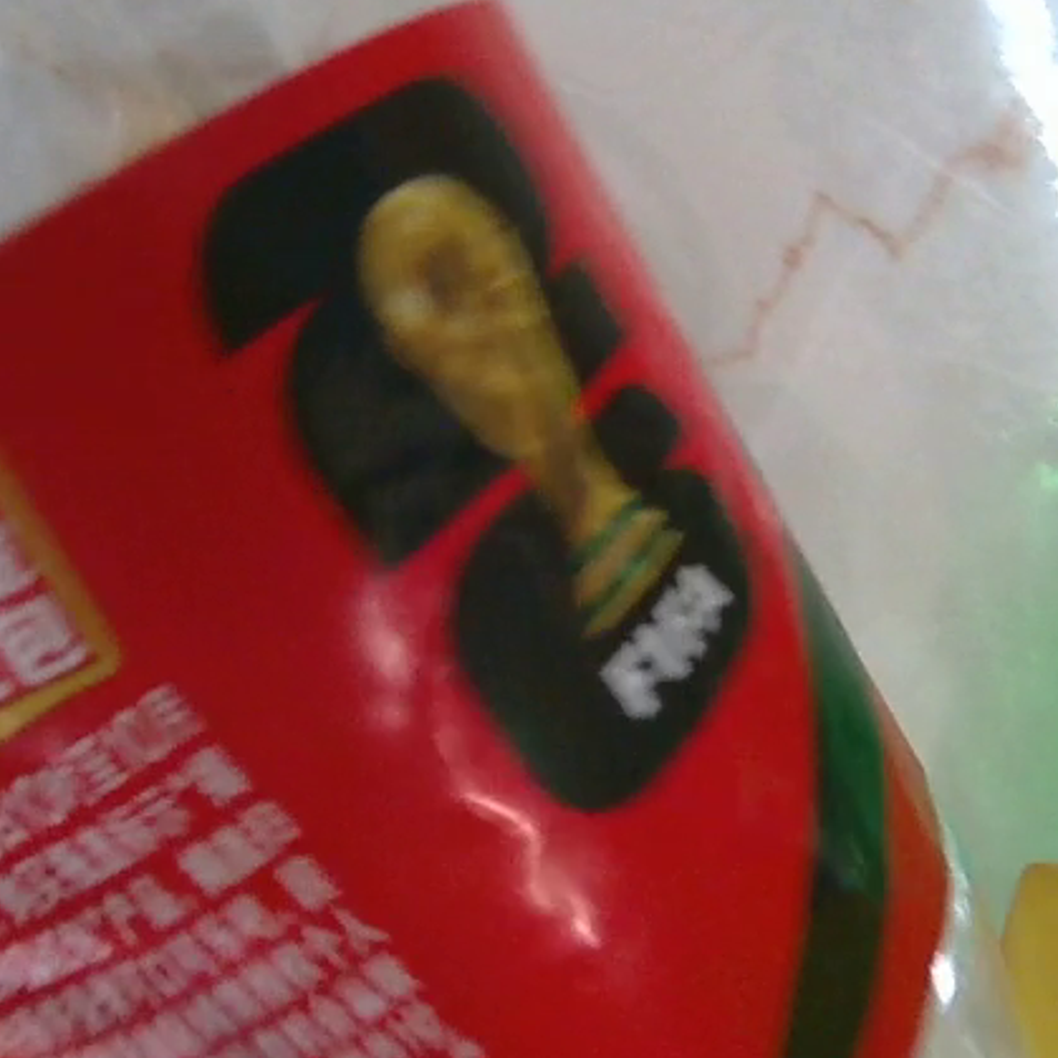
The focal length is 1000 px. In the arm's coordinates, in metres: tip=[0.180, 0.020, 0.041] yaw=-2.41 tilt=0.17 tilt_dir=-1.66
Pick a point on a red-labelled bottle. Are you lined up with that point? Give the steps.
Red-labelled bottle: pixel (347, 705)
Going straight down, the gripper lands at: (508, 764)
Offset right in the picture ≈ -0.014 m
Offset up in the picture ≈ 0.040 m
Picture right, in the arm's axes = (cos(yaw), sin(yaw)) = (cos(-2.41), sin(-2.41)) = (-0.744, -0.668)
Picture up, in the arm's axes = (-sin(yaw), cos(yaw)) = (0.668, -0.744)
Move = offset right × picture right + offset up × picture up = -0.014 × (-0.744, -0.668) + 0.040 × (0.668, -0.744) = (0.037, -0.020) m
New position = tip + move = (0.180, 0.020) + (0.037, -0.020) = (0.217, 0.000) m
Distance to move = √(0.037² + (-0.020)²) = 0.042 m
Lined up (within 0.02 m)? 0.042 ≥ 0.02, so no
